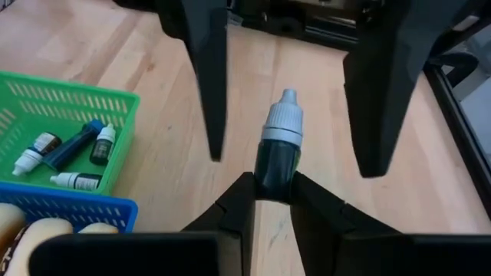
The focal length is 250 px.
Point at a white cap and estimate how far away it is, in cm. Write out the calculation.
Pixel: (281, 129)
Edge pixels: (269, 112), (302, 119)
Span in pixels = √((302 − 269)² + (119 − 112)²) = 34 px
Real span ≈ 1.4 cm
Depth = focal length × real span ÷ span in pixels = 250 × 1.4 ÷ 34 = 10.3 cm
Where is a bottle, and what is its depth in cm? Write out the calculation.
Pixel: (48, 141)
Edge pixels: (28, 148), (41, 161)
Span in pixels = √((41 − 28)² + (161 − 148)²) = 18 px
Real span ≈ 1.8 cm
Depth = focal length × real span ÷ span in pixels = 250 × 1.8 ÷ 18 = 25.0 cm
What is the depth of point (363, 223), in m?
0.062
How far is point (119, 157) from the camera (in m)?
0.237
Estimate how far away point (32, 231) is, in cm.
16.0
